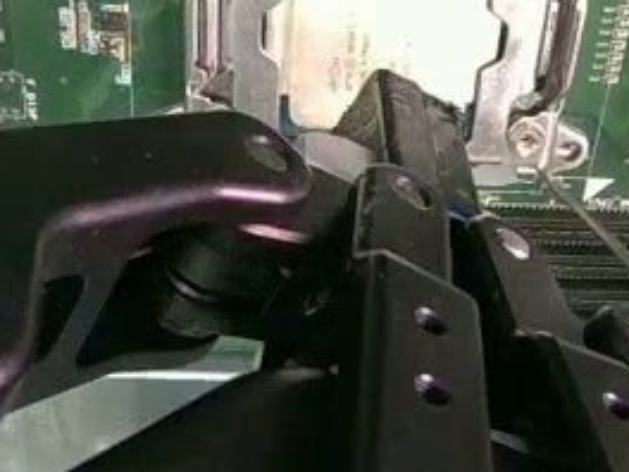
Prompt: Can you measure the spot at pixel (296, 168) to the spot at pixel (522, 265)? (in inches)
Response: 1.3 inches

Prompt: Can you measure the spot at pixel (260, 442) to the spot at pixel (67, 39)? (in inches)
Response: 5.8 inches

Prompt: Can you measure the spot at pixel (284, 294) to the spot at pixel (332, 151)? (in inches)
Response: 1.2 inches

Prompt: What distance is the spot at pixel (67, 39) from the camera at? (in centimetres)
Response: 20.4 centimetres

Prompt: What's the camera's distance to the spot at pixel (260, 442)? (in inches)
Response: 3.2 inches

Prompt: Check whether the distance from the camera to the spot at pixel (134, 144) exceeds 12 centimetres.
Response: No

